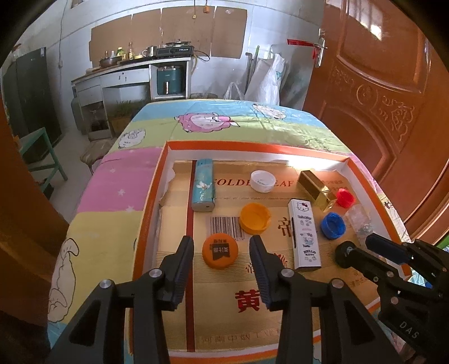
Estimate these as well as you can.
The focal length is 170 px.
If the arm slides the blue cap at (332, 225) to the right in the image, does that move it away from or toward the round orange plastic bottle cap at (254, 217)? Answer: Away from.
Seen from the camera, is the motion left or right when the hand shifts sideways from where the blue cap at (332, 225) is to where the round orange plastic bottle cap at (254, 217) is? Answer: Left.
